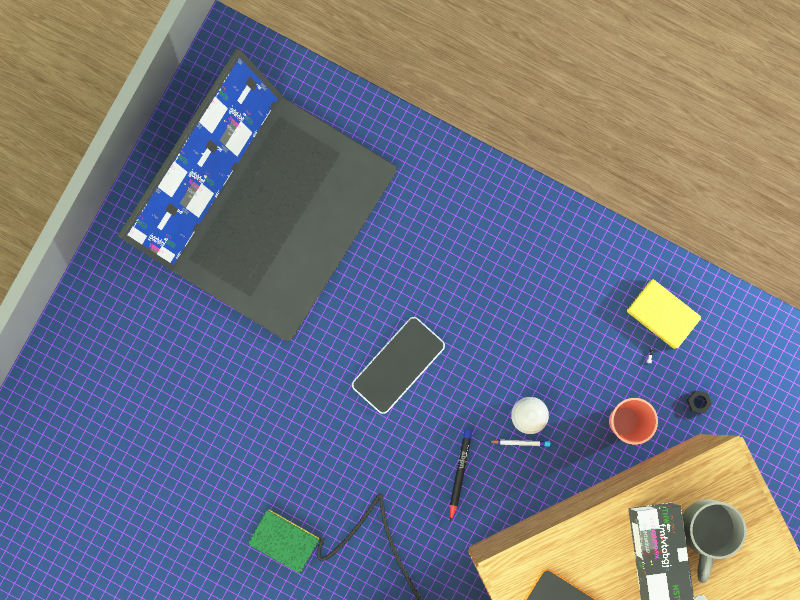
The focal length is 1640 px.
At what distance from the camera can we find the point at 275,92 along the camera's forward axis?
99.53 inches

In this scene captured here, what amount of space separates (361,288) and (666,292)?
47.0cm

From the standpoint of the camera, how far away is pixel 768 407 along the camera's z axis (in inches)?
99.71

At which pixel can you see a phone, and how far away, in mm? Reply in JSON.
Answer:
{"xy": [398, 365], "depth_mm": 2528}

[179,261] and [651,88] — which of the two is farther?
[651,88]

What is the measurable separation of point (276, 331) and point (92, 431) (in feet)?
1.060

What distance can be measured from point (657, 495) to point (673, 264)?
0.459 meters

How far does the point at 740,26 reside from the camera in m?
3.481

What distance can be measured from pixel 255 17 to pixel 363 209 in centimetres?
107.5

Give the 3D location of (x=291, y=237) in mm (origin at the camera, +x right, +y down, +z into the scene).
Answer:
(-168, -97, 2539)

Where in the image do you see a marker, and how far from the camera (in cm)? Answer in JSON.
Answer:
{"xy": [460, 471], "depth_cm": 251.2}

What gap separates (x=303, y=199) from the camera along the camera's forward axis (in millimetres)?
2542

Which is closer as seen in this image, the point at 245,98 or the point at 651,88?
the point at 245,98

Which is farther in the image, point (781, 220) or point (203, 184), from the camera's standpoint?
point (781, 220)

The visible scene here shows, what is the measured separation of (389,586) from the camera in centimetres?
251.1

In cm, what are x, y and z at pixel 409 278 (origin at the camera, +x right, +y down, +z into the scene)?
(1.5, -3.3, 254.6)

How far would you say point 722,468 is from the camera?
2.232 m

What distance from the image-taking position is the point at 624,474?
2.465 meters

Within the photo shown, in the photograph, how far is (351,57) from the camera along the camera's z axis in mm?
3475
